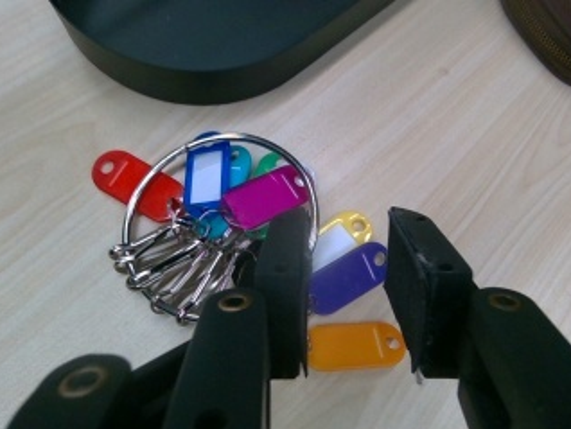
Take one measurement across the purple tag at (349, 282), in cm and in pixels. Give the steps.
Real span ≈ 1.9 cm
Endpoints: (337, 260), (358, 296)
Span in the image = √((358 - 337)² + (296 - 260)²) = 42 px
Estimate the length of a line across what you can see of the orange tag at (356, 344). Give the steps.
Real span ≈ 1.9 cm
Endpoints: (355, 324), (358, 369)
Span in the image = √((358 - 355)² + (369 - 324)²) = 45 px
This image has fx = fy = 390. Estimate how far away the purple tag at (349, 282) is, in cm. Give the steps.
Depth = focal length · real span / span in the image = 390 · 1.9 / 42 = 17.6 cm
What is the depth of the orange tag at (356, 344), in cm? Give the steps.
Depth = focal length · real span / span in the image = 390 · 1.9 / 45 = 16.5 cm
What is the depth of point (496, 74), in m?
0.239
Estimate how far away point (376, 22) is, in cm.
23.5
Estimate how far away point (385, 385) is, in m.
0.178
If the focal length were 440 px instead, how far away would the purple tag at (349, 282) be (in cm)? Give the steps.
Depth = focal length · real span / span in the image = 440 · 1.9 / 42 = 19.9 cm
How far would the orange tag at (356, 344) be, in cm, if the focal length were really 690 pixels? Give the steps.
Depth = focal length · real span / span in the image = 690 · 1.9 / 45 = 29.1 cm
